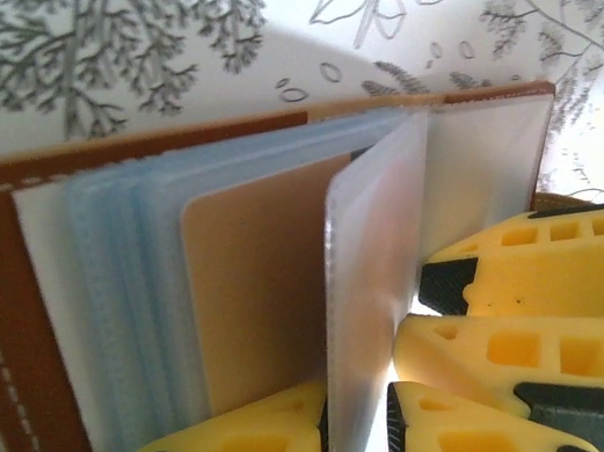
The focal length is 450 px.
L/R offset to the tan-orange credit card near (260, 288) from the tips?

1.7 cm left.

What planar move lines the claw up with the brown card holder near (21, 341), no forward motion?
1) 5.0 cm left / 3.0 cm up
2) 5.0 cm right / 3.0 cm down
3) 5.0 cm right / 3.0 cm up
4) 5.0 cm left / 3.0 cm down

1

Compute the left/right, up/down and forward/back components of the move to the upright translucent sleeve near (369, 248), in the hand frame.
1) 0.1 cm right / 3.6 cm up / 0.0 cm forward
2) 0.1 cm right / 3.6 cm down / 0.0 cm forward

1

